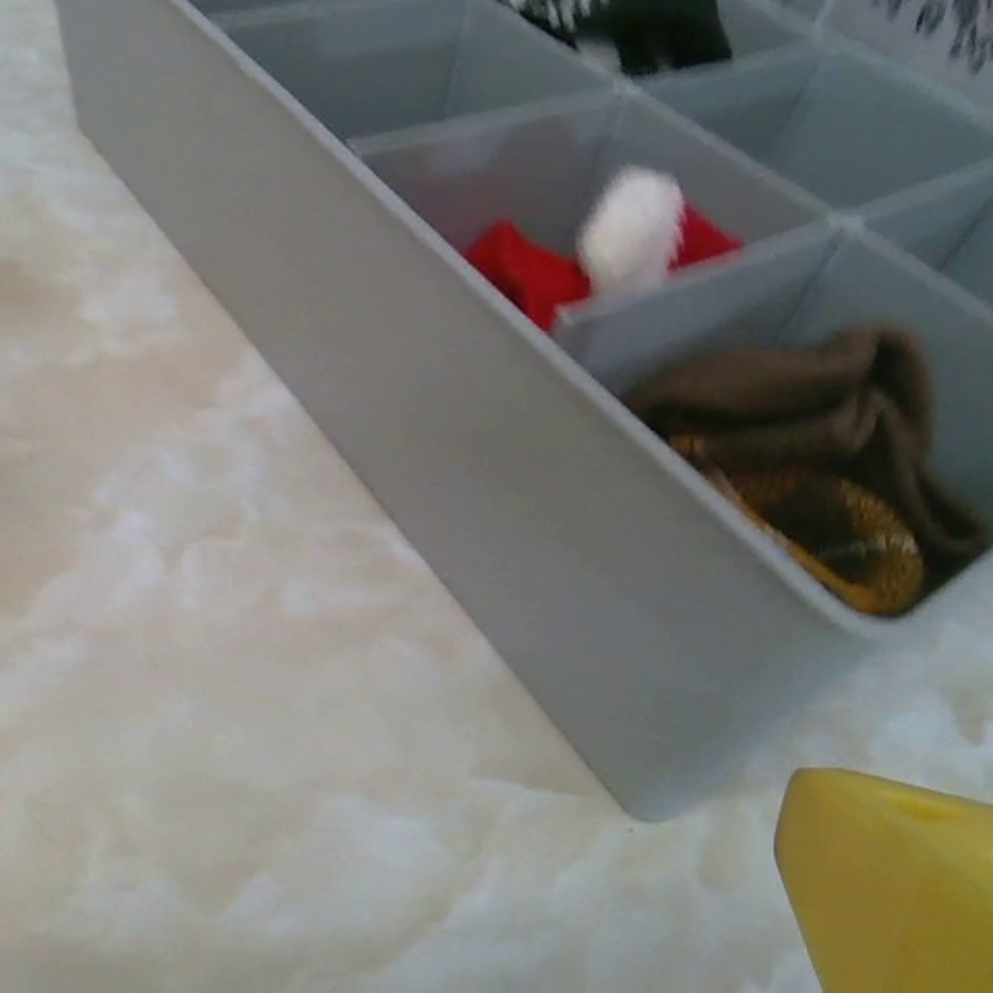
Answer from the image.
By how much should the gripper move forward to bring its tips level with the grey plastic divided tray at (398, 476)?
about 0.102 metres
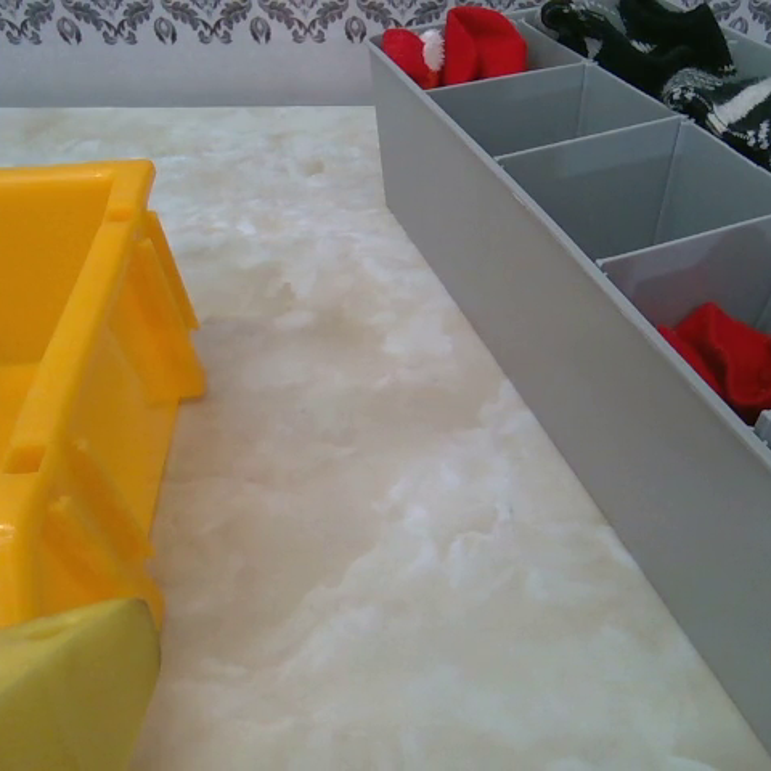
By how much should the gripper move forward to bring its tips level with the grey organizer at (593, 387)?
about 0.093 metres
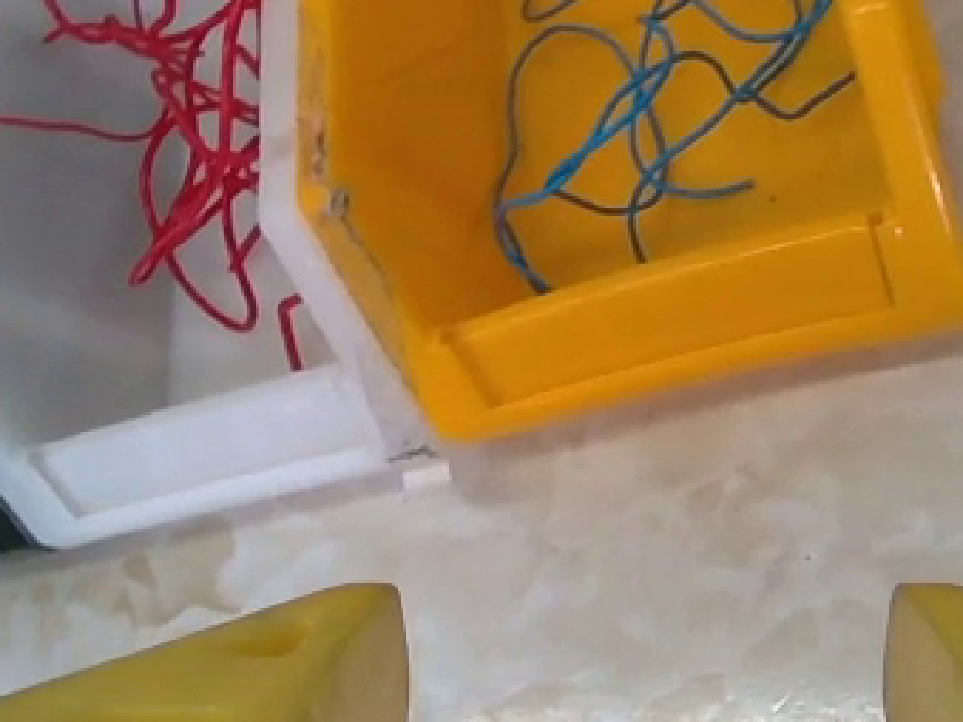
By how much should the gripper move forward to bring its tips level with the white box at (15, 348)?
about 0.171 metres
